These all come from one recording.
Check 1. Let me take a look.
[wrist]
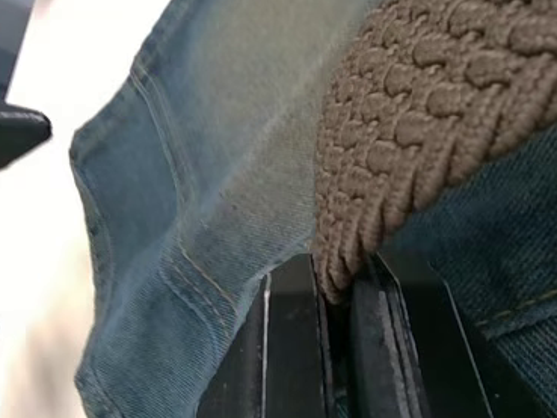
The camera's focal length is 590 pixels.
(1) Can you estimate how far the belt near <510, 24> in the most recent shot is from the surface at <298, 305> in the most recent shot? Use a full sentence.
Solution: distance from the surface at <298, 305> in the most recent shot to the belt near <510, 24> in the most recent shot is roughly 0.040m
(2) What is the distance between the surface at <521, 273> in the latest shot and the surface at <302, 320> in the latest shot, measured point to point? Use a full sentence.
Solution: The real-world distance between the surface at <521, 273> in the latest shot and the surface at <302, 320> in the latest shot is approximately 0.044m.
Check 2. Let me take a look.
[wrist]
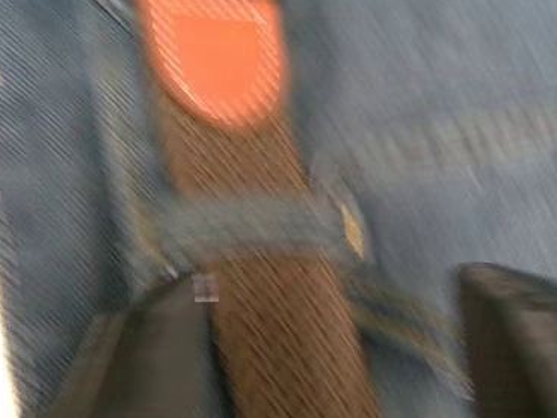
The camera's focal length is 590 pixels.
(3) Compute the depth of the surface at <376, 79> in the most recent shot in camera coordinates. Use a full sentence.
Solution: The estimated depth of the surface at <376, 79> in the most recent shot from the camera is 0.135m.
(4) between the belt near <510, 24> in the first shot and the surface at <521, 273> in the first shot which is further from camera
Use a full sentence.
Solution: Of the two, the belt near <510, 24> in the first shot and the surface at <521, 273> in the first shot, the farther is the surface at <521, 273> in the first shot.
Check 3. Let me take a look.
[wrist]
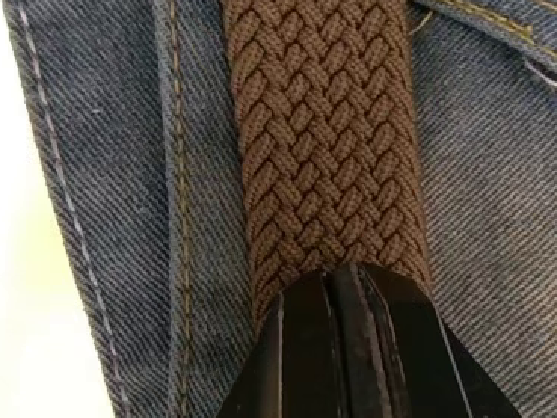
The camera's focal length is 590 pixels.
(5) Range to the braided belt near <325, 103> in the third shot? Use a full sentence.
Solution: The braided belt near <325, 103> in the third shot has a depth from the camera of 0.089m.
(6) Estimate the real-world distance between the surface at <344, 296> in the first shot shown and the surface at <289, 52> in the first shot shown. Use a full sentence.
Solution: In the real scene, the surface at <344, 296> in the first shot shown and the surface at <289, 52> in the first shot shown are separated by 0.132m, point to point.
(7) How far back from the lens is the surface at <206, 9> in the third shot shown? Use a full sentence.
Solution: The surface at <206, 9> in the third shot shown is at a depth of 0.088m.
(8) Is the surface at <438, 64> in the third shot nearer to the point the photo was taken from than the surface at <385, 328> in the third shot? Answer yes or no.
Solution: No
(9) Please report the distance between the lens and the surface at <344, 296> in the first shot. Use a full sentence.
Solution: The depth at the surface at <344, 296> in the first shot is 0.075m.
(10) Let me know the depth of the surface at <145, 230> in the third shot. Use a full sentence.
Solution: Seen from the camera, the surface at <145, 230> in the third shot lies at a depth of 0.092m.
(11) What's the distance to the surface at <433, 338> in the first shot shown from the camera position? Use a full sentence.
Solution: The surface at <433, 338> in the first shot shown lies at roughly 0.064m from the camera.
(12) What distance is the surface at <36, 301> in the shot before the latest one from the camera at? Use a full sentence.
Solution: In camera coordinates, the surface at <36, 301> in the shot before the latest one has a depth of 0.108m.
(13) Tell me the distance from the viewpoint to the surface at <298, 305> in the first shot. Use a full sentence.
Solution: Relative to the camera, the surface at <298, 305> in the first shot sits at a depth of 0.071m.
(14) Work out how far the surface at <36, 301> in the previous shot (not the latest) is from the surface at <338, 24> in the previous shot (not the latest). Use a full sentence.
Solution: From the surface at <36, 301> in the previous shot (not the latest) to the surface at <338, 24> in the previous shot (not the latest) it is 0.087m.
